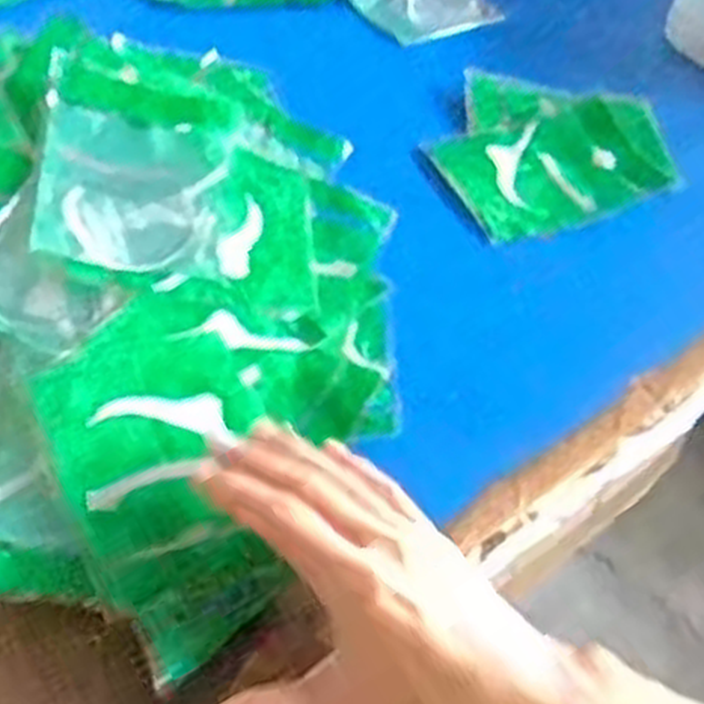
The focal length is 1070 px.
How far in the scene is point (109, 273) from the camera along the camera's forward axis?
539mm

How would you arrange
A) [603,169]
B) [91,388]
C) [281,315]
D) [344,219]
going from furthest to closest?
1. [603,169]
2. [344,219]
3. [281,315]
4. [91,388]

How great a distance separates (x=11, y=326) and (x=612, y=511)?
71.0 centimetres

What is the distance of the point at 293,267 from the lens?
577 millimetres

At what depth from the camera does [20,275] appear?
529 mm

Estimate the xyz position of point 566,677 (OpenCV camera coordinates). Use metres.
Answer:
(0.082, 0.125, 0.408)

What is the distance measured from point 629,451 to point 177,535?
26.4 cm

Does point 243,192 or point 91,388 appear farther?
point 243,192

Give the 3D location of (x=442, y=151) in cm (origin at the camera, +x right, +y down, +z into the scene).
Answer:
(6.0, -13.3, 72.4)

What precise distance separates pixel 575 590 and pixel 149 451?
975 millimetres

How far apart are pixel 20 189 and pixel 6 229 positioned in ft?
0.092

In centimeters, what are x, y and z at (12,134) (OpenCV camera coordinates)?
(-18.5, -11.8, 57.6)

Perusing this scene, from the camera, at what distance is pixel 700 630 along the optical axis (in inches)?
52.60

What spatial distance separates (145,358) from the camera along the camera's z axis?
0.523 metres

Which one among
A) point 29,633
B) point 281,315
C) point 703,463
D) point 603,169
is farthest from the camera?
point 703,463

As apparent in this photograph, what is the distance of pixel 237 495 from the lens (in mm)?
419

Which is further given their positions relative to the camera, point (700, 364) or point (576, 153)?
point (576, 153)

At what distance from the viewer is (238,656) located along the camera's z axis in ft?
1.435

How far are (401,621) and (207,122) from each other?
13.44 inches

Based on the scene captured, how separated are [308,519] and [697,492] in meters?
1.077

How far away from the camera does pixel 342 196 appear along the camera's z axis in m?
0.624

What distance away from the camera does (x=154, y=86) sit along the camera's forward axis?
0.626 metres

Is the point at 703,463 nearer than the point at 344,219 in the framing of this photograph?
No
